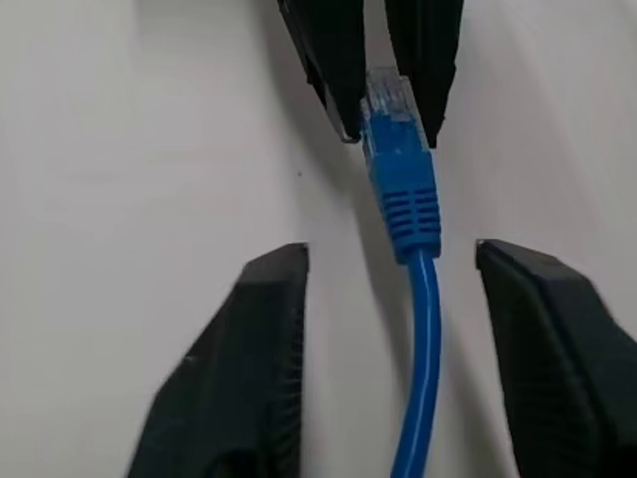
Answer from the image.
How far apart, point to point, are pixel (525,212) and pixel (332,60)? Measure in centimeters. 7.0
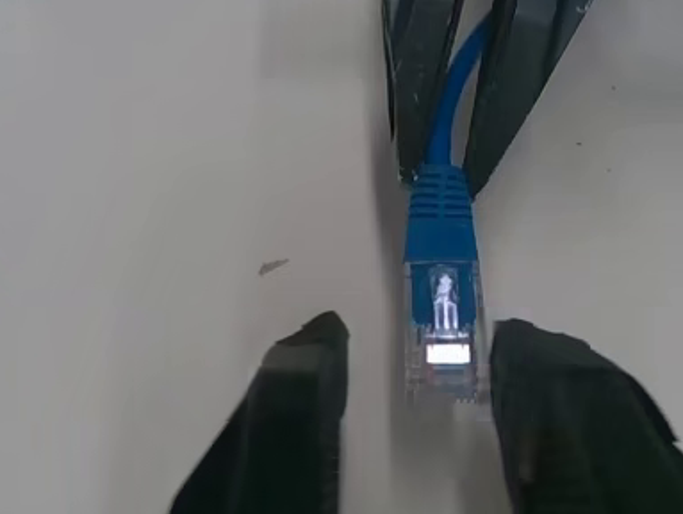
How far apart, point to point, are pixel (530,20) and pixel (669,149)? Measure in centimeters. 6.0
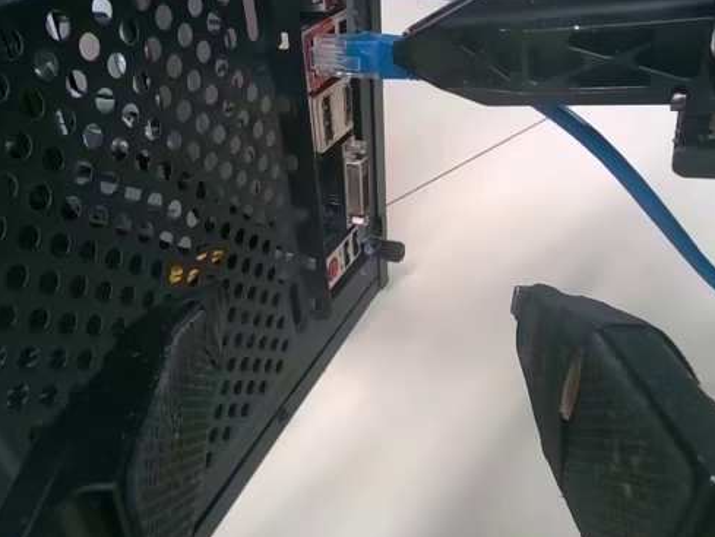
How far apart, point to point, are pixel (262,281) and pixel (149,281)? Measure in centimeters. 5.3
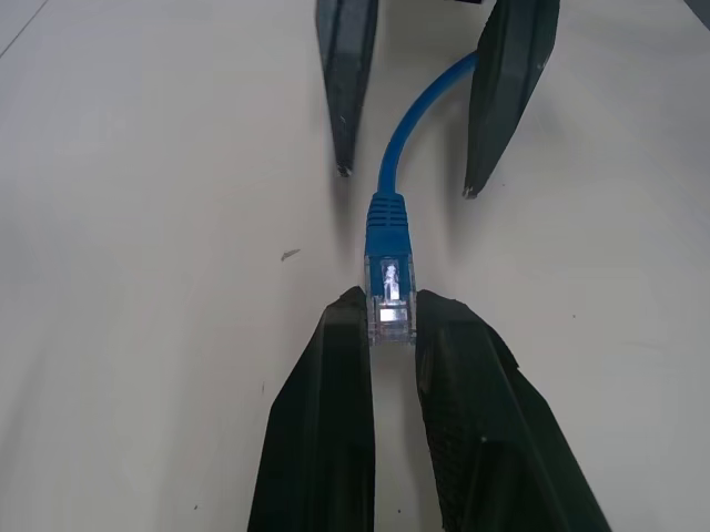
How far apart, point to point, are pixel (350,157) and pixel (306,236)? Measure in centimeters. 4.9
